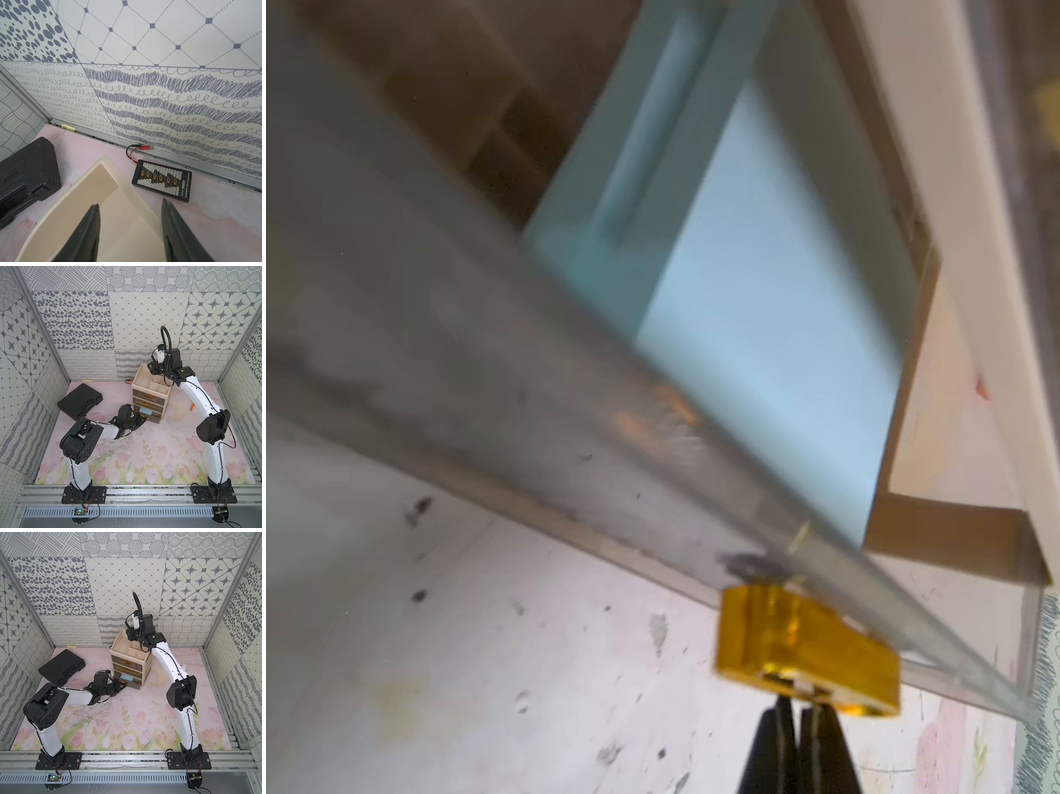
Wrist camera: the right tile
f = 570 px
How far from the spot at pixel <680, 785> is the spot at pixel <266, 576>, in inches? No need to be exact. ~4 inches.
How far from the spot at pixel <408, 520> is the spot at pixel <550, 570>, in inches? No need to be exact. ~1 inch.
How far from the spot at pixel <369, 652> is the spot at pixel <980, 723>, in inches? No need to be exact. ~17 inches.
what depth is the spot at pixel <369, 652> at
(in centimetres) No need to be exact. ~10 centimetres.
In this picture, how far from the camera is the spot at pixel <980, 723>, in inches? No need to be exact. ~15 inches.
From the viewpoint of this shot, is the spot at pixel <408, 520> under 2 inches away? Nope.
